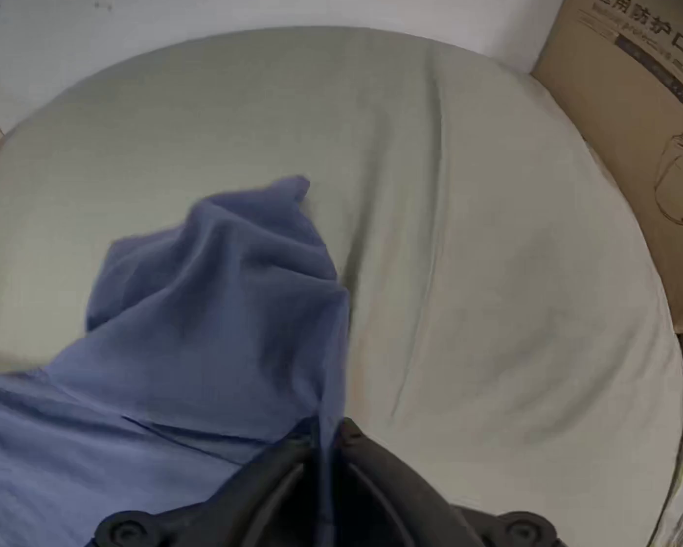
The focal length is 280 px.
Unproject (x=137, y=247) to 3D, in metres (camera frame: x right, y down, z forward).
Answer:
(-0.137, -0.022, 0.155)

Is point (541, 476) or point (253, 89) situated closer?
point (541, 476)

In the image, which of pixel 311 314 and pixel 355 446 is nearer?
pixel 355 446

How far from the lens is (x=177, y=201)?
0.176 meters

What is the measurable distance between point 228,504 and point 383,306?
12.0cm

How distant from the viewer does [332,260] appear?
160mm

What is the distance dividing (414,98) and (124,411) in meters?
0.382

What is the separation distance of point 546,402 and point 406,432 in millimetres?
98

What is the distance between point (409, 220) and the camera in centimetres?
18.0

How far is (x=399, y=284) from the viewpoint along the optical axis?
15.8cm

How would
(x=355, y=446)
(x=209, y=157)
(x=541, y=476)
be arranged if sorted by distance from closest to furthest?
1. (x=355, y=446)
2. (x=541, y=476)
3. (x=209, y=157)

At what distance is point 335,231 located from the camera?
0.559 feet

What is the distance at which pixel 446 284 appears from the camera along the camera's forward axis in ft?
0.527

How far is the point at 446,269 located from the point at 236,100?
25.9cm

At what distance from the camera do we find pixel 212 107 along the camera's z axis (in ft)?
0.776

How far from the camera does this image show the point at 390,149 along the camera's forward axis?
0.214 metres

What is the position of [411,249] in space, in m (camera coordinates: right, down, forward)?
(0.043, -0.015, 0.169)

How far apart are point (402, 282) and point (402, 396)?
0.210ft

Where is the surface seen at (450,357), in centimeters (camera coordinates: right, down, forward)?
(6.0, 4.4, 14.1)

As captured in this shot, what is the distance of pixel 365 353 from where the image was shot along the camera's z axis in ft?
0.455

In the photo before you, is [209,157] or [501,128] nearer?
[209,157]

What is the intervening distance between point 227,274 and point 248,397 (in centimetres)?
7.0

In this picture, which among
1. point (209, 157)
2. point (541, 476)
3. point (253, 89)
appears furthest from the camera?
point (253, 89)
